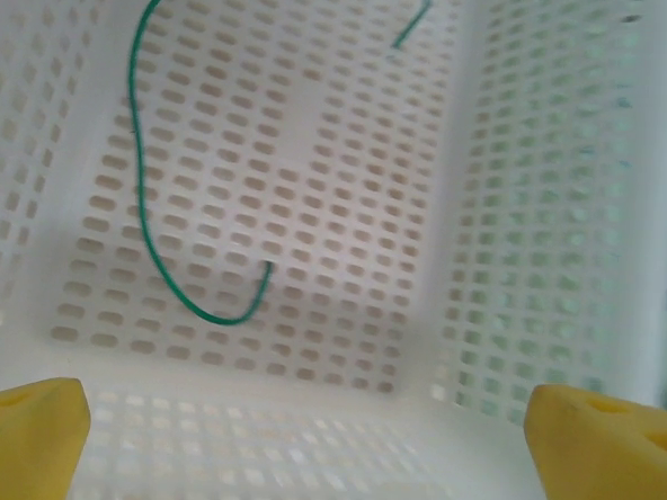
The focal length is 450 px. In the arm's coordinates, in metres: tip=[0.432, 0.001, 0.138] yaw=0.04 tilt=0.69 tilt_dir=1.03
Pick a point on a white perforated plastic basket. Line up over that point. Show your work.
White perforated plastic basket: at (537, 194)
Where the gripper would land: (198, 343)
Error right in the image ≈ 0.151 m
Error up in the image ≈ 0.071 m
Image right, in the arm's axes = (cos(yaw), sin(yaw)) = (cos(0.04), sin(0.04)) = (0.999, 0.040)
Image up, in the arm's axes = (-sin(yaw), cos(yaw)) = (-0.040, 0.999)
Move = error right · image right + error up · image up = 0.151 · (0.999, 0.040) + 0.071 · (-0.040, 0.999) = (0.148, 0.077) m
New position = tip + move = (0.432, 0.001) + (0.148, 0.077) = (0.580, 0.078) m
Length of the move = √(0.148² + 0.077²) = 0.167 m
Lined up to begin with (within 0.02 m)? 0.167 ≥ 0.02, so no
